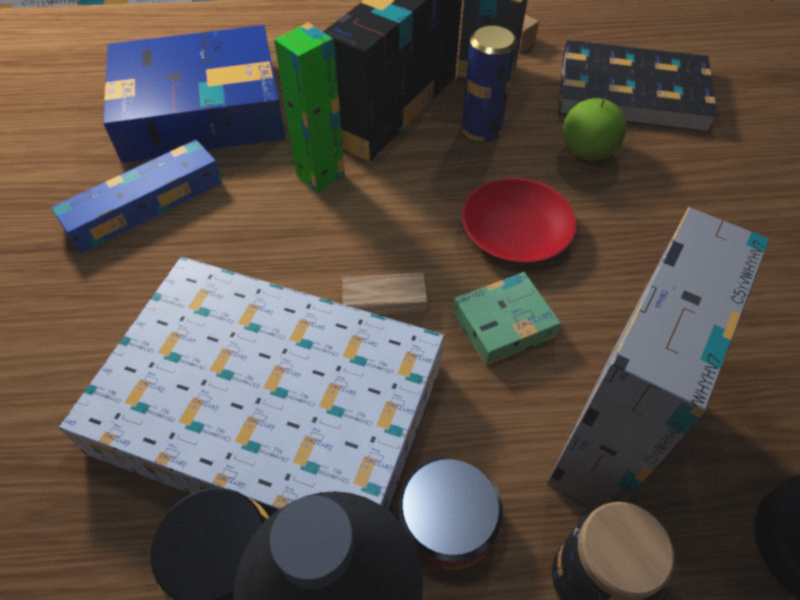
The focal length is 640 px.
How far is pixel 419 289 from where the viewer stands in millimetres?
666

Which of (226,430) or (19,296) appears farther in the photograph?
(19,296)

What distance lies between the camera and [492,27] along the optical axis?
744 mm

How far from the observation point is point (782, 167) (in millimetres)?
805

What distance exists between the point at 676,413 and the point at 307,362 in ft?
1.007

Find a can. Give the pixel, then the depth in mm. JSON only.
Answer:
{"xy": [450, 512], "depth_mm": 517}

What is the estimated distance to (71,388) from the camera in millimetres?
619

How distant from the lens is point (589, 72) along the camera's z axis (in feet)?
2.867

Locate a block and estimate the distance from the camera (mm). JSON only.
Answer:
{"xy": [386, 293], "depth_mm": 663}

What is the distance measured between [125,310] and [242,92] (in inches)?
11.93

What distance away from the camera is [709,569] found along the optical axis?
52.7 cm

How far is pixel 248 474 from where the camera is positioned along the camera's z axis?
0.512 m

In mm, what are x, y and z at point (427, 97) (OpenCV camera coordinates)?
(37, -270, 860)

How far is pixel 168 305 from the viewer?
0.607 meters

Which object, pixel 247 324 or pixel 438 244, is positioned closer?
pixel 247 324

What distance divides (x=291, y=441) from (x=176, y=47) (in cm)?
58.0

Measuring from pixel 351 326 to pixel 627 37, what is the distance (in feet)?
2.237

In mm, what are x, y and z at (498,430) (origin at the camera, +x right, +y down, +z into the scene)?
(91, 121, 597)

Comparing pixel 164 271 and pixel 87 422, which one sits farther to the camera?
pixel 164 271
